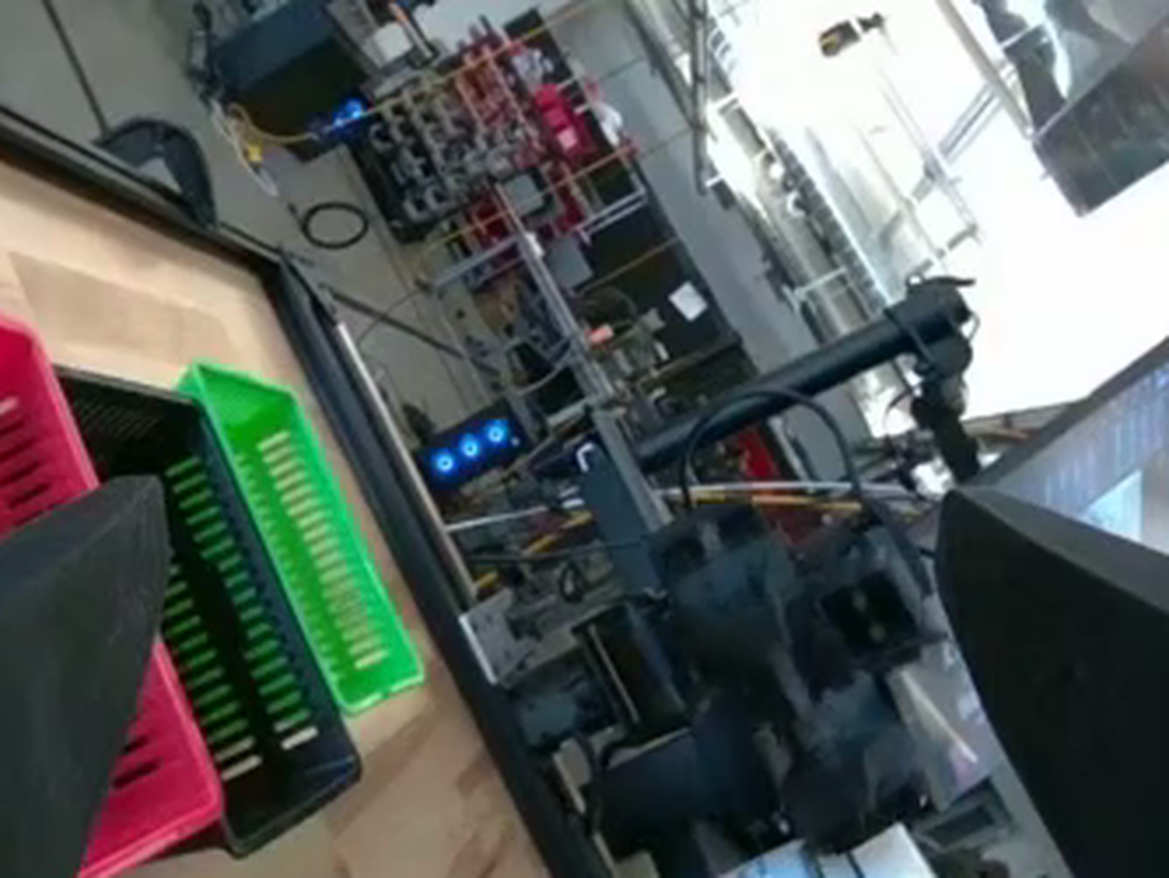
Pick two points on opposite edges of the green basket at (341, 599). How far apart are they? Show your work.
Real size ≈ 15.7 cm
Edge pixels: (229, 373), (390, 695)
Size in the image = √((390 - 229)² + (695 - 373)²) = 360 px
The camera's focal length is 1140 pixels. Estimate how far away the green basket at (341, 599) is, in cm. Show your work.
Depth = focal length × real size / size in the image = 1140 × 15.7 / 360 = 49.7 cm
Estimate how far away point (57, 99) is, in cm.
208.2
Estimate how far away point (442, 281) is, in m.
3.468
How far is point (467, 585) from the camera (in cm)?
75.6
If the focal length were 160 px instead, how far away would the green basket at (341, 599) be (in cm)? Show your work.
Depth = focal length × real size / size in the image = 160 × 15.7 / 360 = 7.0 cm
